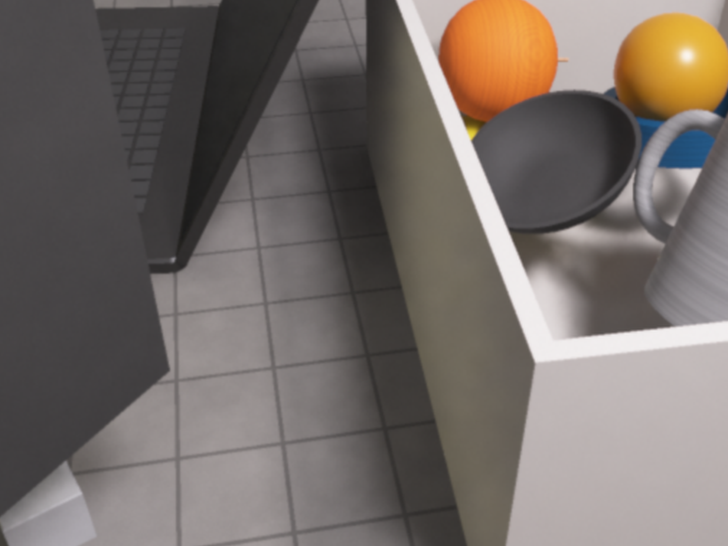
Query: Q: distance between the surface at (284, 431) and the bowl at (558, 159) in millimeters? Digits only.
Result: 215
Query: Depth of the block at (48, 520) from the viewer in millimeters? Digits only.
Result: 405
Query: what is distance of the bowl at (558, 159) to the camera
Measure in millimeters. Digits only.
Result: 516
Query: Give the depth of the surface at (90, 378) relative to the camera. Measure in millimeters. Digits only.
Result: 306
